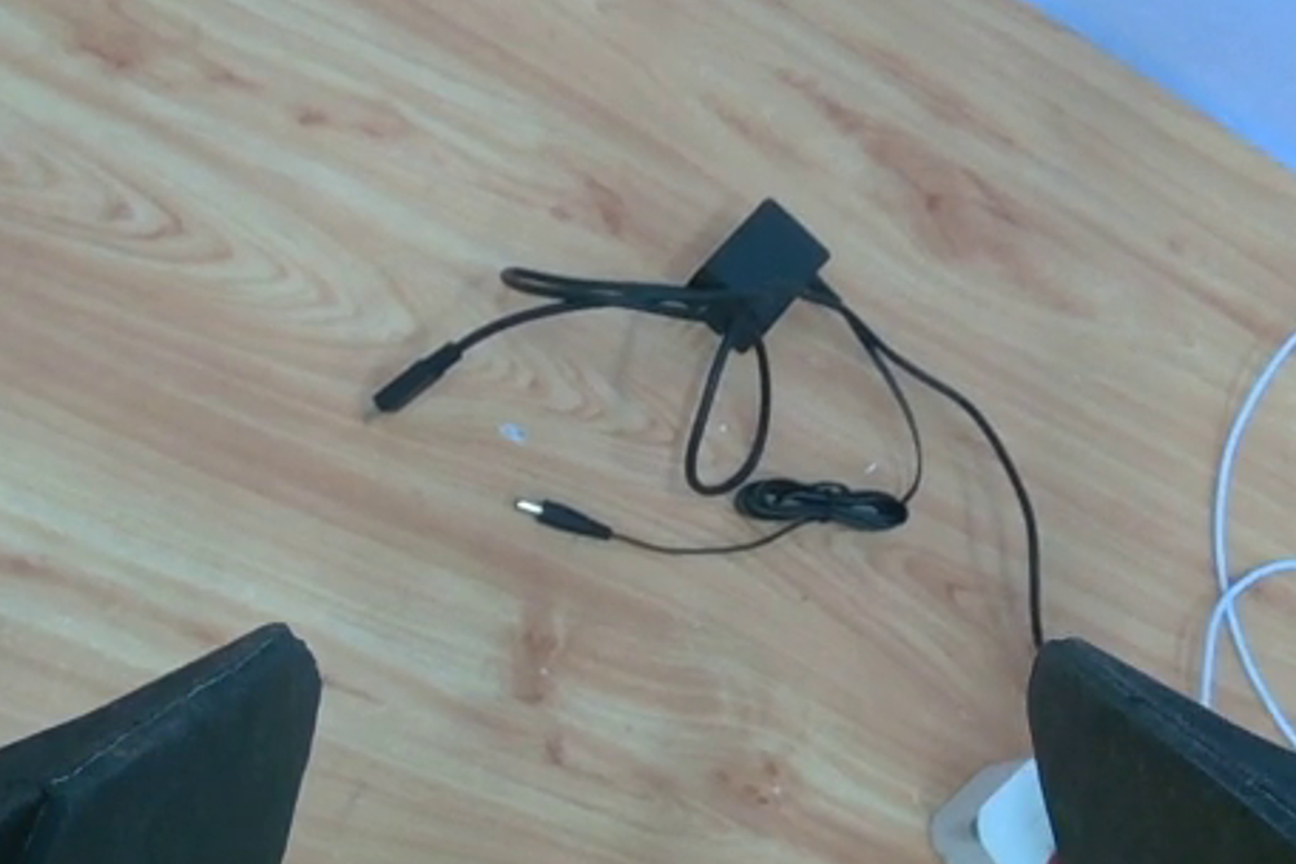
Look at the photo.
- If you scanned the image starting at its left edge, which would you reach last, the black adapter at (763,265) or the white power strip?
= the white power strip
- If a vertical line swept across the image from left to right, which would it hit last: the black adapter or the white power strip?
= the white power strip
